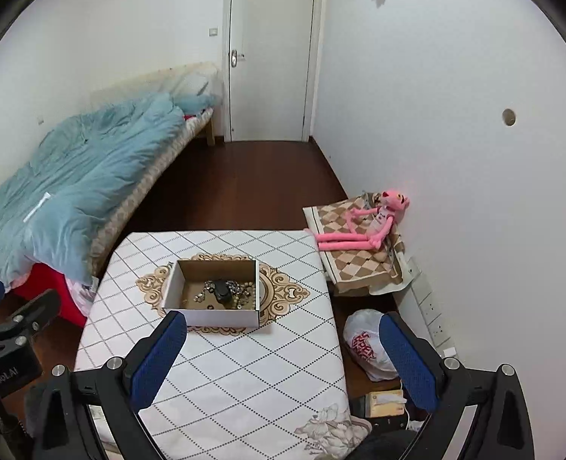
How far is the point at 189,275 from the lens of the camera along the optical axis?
0.48 m

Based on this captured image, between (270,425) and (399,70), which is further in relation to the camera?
(399,70)

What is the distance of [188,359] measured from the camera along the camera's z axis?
0.36 metres

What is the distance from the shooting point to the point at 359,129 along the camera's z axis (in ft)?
3.99

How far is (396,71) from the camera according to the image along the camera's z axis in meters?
0.75

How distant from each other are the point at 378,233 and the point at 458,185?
13.90 inches

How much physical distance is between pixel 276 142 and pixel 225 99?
74.5cm

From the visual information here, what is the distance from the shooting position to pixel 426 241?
70.3cm

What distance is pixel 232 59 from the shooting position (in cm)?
180.2

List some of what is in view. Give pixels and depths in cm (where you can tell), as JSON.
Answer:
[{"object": "pink plush toy", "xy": [383, 227], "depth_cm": 85.4}, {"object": "silver chain", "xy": [201, 294]}, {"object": "open cardboard box", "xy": [212, 317], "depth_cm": 38.8}, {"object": "patterned tablecloth", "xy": [227, 375], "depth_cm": 34.4}, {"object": "wooden bead bracelet", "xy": [246, 292]}, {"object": "white plastic bag", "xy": [367, 349], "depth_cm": 63.8}]

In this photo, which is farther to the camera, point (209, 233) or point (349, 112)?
point (349, 112)

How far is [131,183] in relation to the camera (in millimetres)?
768

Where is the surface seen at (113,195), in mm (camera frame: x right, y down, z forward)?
(-590, -134, 650)

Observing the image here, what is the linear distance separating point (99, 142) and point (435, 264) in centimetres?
190.6

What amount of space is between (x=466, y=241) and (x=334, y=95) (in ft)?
5.03

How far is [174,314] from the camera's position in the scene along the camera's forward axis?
9.8cm

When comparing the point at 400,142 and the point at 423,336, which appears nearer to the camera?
the point at 423,336

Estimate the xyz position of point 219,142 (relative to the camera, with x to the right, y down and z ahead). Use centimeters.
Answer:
(-69.8, -97.9, 239.8)
